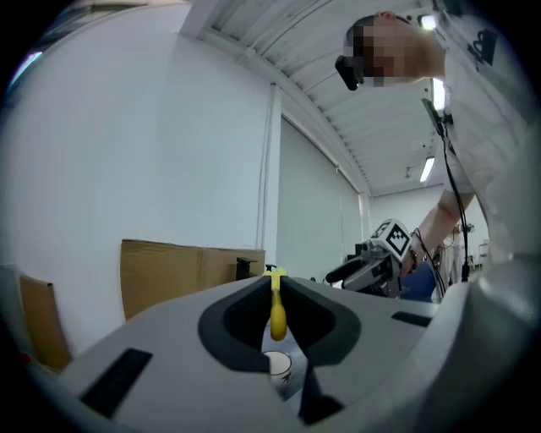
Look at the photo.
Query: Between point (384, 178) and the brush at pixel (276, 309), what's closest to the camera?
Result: brush at pixel (276, 309)
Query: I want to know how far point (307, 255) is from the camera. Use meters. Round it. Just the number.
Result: 1.35
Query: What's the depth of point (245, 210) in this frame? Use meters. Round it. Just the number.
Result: 0.67
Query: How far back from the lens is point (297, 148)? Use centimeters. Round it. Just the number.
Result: 154
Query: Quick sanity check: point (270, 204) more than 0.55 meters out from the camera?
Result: yes
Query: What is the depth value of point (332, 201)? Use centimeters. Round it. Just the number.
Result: 200
